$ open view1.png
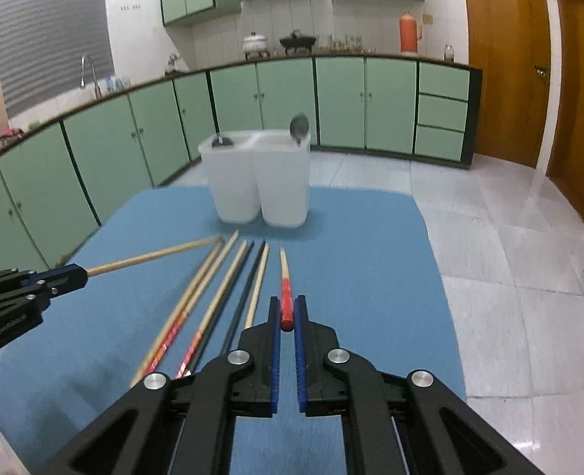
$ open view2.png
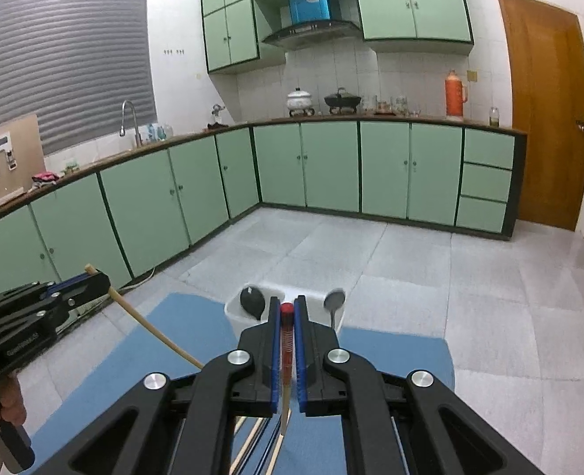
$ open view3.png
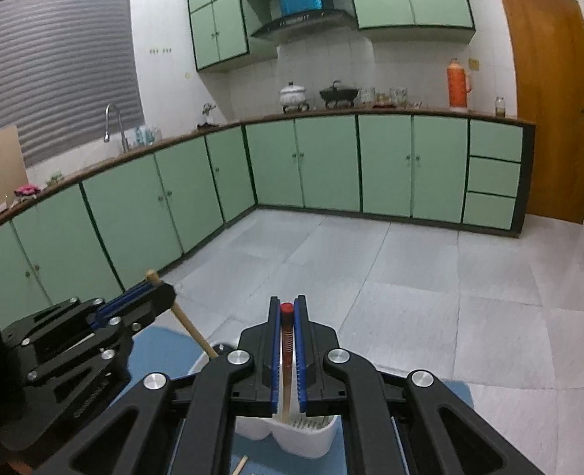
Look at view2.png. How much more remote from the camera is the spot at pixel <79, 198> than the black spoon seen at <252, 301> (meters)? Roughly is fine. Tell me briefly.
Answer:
I'd say 0.7 meters.
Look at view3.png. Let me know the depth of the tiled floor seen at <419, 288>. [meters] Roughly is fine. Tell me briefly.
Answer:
The depth is 1.2 meters.
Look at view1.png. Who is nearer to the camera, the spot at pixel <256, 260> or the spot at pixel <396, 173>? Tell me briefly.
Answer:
Going with the spot at pixel <256, 260>.
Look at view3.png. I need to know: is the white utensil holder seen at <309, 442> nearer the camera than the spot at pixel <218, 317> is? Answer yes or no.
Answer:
Yes.
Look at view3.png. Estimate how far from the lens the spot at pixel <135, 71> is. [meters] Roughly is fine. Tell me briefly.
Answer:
The camera is 1.6 meters from the spot at pixel <135, 71>.
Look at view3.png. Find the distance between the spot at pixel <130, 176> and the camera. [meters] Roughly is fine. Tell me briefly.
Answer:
That's 1.3 meters.
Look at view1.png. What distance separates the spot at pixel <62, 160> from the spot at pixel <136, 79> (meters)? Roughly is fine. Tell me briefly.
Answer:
About 1.3 meters.
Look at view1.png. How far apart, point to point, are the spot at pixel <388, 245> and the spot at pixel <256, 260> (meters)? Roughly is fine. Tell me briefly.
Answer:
0.2 meters
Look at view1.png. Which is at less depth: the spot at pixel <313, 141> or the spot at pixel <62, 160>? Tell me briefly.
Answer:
The spot at pixel <62, 160> is closer to the camera.
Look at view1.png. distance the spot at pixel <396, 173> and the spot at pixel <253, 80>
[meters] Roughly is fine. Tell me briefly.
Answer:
Close to 1.3 meters.
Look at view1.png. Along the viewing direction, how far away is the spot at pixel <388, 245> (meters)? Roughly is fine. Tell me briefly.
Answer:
Approximately 0.3 meters.
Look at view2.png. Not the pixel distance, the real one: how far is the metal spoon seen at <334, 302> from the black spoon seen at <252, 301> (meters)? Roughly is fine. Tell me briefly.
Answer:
I get 0.1 meters.
